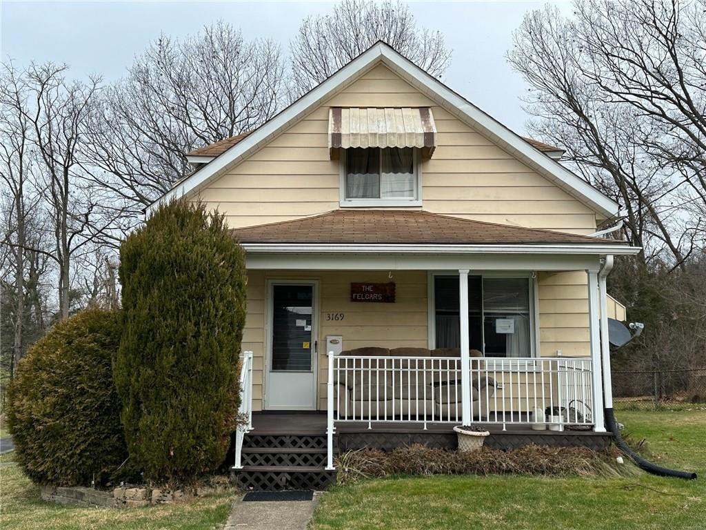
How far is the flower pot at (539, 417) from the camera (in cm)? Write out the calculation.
Endpoints: (539, 407), (539, 430)
Actual size ~ 30.8 cm
Apparent size = 430 - 407 = 23 px
Focal length ~ 570 px
Depth = focal length * actual size / apparent size = 570 * 30.8 / 23 = 763.3 cm
